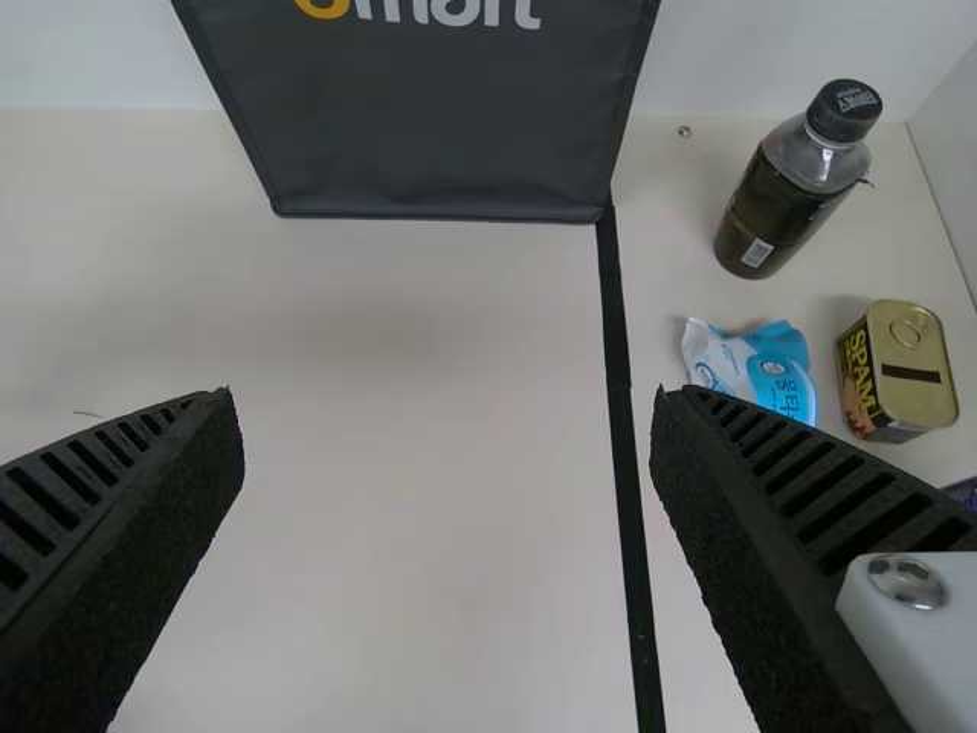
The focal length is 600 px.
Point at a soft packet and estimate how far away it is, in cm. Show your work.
Position in the image: (748, 368)
Edge pixels: (683, 333), (811, 378)
Apparent size = √((811 - 683)² + (378 - 333)²) = 136 px
True size ≈ 9.6 cm
Distance from the camera = focal length × true size / apparent size = 600 × 9.6 / 136 = 42.4 cm
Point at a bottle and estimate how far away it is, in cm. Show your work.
Position in the image: (786, 190)
Edge pixels: (716, 257), (880, 98)
Apparent size = √((880 - 716)² + (257 - 98)²) = 228 px
True size ≈ 17.0 cm
Distance from the camera = focal length × true size / apparent size = 600 × 17.0 / 228 = 44.7 cm
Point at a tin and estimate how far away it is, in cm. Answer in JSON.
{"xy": [901, 371], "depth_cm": 44.3}
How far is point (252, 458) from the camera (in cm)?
44.7
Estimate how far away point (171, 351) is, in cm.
48.3
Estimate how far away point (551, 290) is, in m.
0.517
